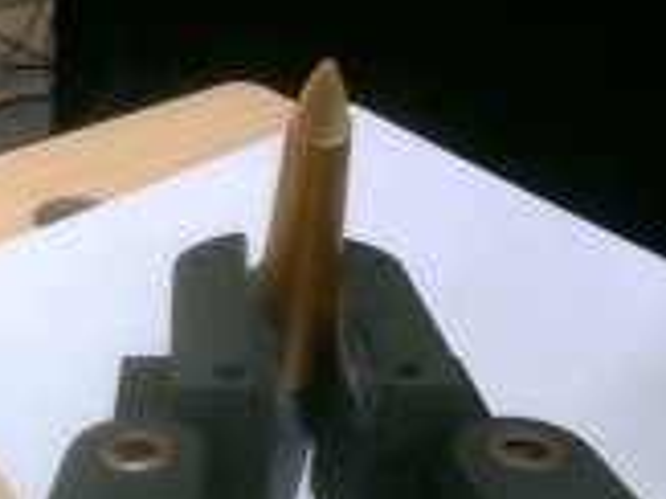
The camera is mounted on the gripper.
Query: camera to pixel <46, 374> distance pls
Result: 36.7 cm
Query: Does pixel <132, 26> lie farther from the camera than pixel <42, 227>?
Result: yep
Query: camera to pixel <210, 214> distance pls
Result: 50.3 cm
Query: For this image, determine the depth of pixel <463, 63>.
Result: 124.1 cm
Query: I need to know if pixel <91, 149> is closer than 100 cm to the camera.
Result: yep
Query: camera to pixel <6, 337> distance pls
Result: 37.8 cm
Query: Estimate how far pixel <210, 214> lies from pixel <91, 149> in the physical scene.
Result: 12.4 cm
